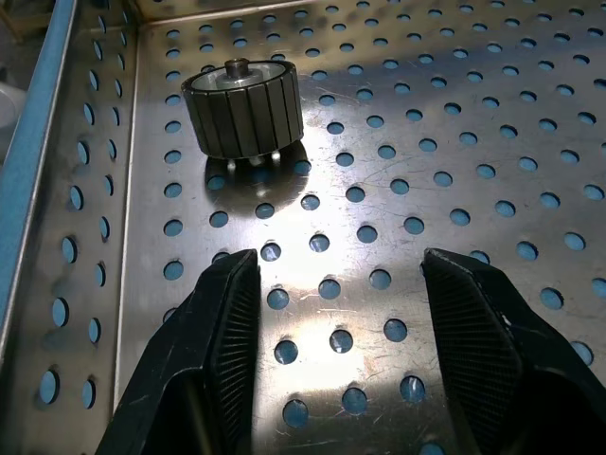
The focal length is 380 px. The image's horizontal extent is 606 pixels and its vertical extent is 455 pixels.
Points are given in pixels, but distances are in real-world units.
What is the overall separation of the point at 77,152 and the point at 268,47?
0.355ft

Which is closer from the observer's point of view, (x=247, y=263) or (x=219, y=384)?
(x=219, y=384)

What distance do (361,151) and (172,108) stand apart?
0.266 feet

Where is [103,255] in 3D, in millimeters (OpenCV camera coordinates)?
(-56, 8, 109)

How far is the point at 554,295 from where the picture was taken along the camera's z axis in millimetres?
105

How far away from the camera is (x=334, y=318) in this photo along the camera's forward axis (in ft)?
0.34

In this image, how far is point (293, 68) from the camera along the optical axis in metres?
0.12

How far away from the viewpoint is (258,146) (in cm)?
12.2

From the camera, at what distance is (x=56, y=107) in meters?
0.11

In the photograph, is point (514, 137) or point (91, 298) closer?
point (91, 298)

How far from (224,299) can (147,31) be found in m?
0.17

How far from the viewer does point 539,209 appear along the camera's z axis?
0.12 metres

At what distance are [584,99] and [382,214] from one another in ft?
0.33

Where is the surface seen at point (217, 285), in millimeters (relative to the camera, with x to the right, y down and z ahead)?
(-16, 12, 77)

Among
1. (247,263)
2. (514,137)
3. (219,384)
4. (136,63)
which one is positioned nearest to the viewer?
(219,384)

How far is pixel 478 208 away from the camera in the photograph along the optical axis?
0.12m

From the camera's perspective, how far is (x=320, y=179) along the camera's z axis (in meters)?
0.13

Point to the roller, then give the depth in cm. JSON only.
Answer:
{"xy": [244, 107], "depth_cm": 11.7}
